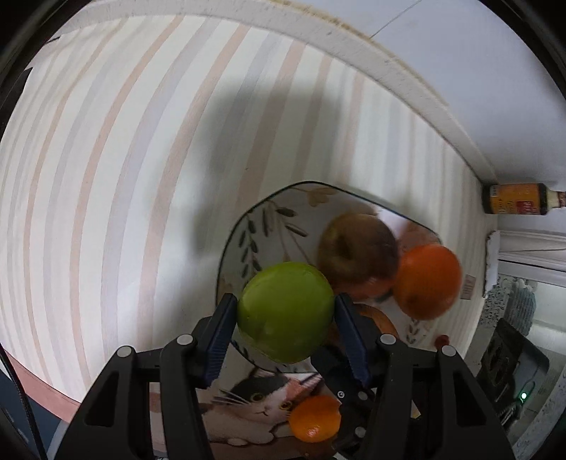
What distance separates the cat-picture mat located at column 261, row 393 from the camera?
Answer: 18.6 cm.
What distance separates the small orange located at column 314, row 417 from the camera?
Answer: 16.7 cm.
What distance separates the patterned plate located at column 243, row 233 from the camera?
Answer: 14.5 cm.
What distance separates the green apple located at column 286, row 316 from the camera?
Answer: 10.0 cm.
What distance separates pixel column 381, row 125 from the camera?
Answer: 20.8 cm.
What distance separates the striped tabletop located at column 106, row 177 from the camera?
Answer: 12.7 cm.
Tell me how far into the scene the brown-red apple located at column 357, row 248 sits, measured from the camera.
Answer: 13.2 cm.
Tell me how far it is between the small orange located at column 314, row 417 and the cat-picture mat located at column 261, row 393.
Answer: 6.2 cm.
